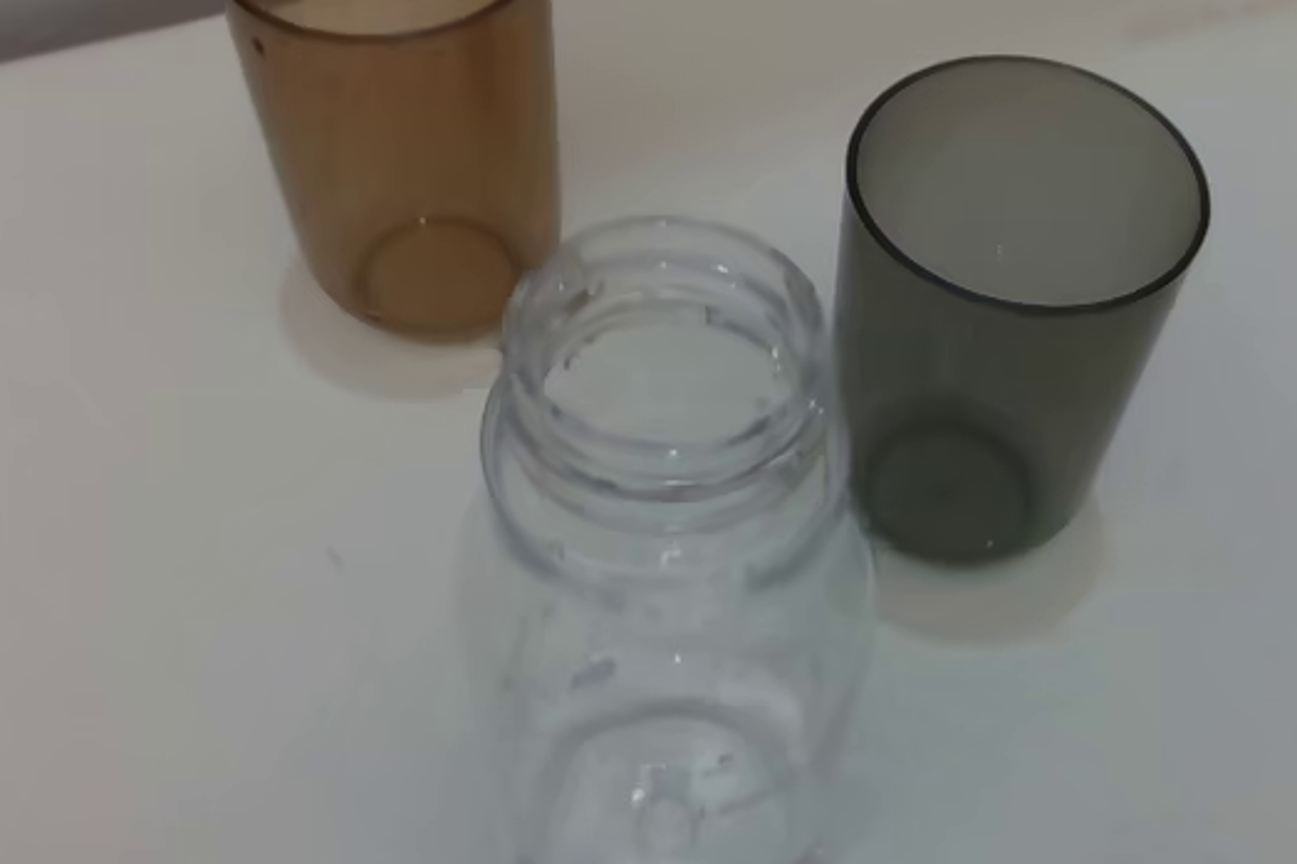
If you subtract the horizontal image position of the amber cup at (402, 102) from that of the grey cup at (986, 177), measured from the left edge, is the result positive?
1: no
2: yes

2

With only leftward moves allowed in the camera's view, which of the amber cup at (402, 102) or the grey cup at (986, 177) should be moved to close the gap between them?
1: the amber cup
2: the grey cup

2

